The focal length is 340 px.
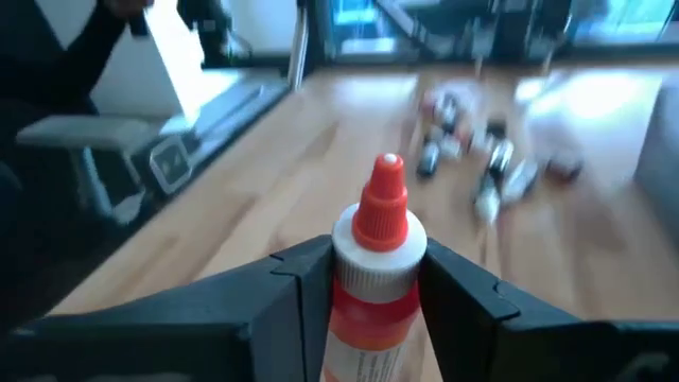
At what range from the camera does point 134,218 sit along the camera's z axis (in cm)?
33.7

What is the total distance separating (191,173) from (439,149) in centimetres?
27.3

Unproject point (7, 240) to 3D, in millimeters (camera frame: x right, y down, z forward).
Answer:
(-582, 85, 586)

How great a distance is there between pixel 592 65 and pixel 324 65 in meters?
0.467

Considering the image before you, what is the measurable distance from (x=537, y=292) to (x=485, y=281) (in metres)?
0.183

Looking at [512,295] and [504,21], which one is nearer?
[512,295]

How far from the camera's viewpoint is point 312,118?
0.494 m

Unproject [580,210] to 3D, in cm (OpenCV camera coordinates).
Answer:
(19.3, 1.6, 27.9)

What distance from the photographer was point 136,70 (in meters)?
1.916

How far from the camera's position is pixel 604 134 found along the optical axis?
372 mm

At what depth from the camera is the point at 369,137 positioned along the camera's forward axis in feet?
1.393

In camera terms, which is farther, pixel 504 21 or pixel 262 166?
pixel 504 21

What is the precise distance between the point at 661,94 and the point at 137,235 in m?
0.479

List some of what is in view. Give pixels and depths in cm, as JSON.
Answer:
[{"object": "orange bottle", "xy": [368, 287], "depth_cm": 8.9}]

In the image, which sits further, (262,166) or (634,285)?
(262,166)

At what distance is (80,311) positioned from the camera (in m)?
0.252

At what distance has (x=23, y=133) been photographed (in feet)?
2.215

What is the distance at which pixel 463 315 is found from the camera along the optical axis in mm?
70
